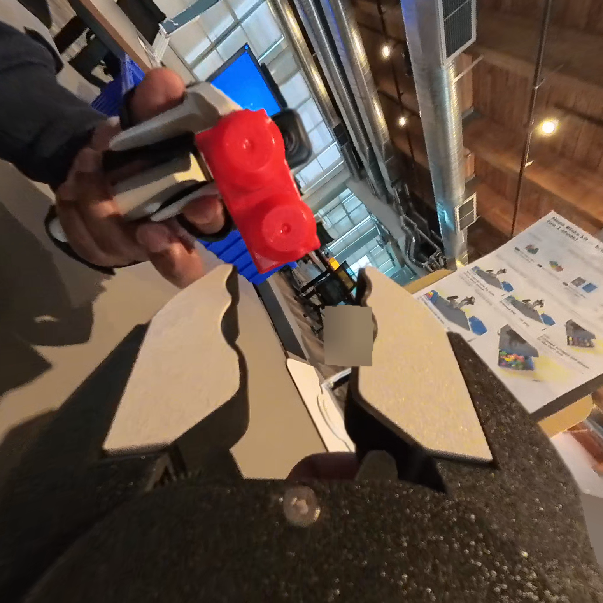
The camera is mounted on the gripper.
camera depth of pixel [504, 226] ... 449.6 centimeters.
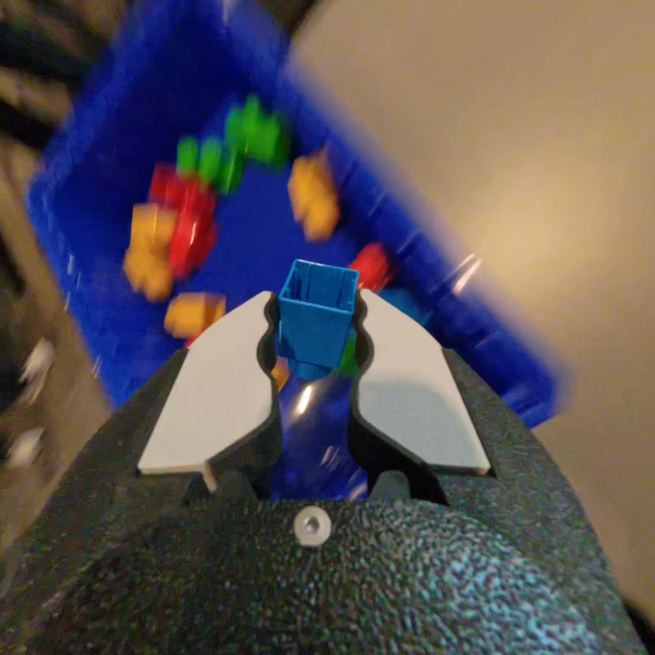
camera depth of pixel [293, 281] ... 13.2 centimeters.
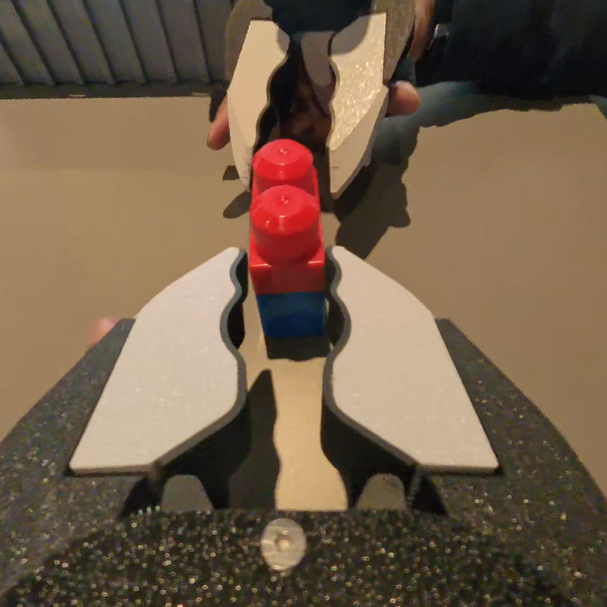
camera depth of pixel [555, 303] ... 20.7 centimeters.
